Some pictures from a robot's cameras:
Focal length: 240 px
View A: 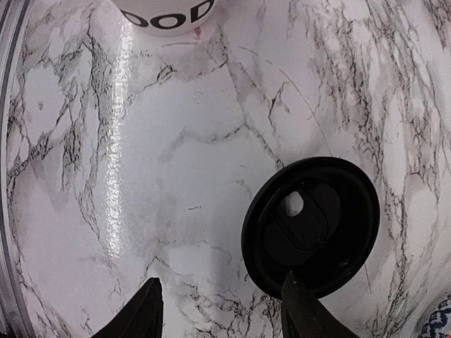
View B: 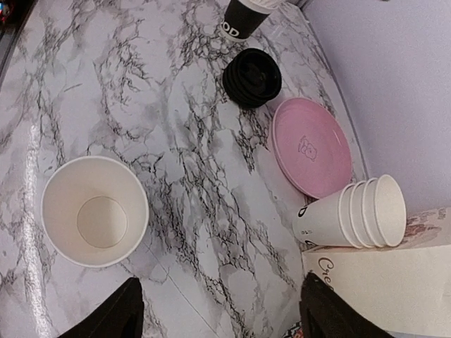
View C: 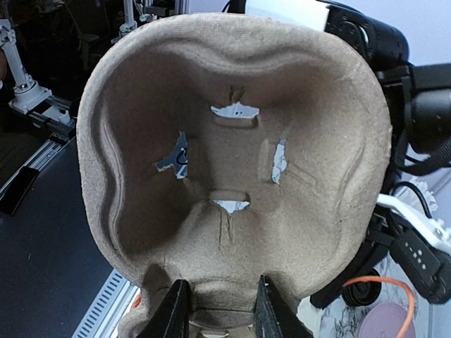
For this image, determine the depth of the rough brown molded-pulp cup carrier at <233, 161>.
11.6 centimetres.

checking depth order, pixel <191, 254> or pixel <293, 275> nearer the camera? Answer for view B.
Pixel <191, 254>.

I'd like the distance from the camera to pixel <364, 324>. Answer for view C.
41.0 centimetres.

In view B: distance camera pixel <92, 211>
26.0 centimetres.

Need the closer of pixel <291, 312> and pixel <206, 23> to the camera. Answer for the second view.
Pixel <291, 312>.

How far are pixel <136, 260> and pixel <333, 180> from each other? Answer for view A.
13.2 centimetres.

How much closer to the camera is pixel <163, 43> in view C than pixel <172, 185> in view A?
8.3 centimetres.

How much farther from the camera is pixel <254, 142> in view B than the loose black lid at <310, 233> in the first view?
24.4 centimetres.

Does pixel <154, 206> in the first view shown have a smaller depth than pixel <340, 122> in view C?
Nope.

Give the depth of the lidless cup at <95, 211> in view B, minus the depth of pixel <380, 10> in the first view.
11.7 centimetres.

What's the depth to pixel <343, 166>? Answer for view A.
12.5 centimetres.

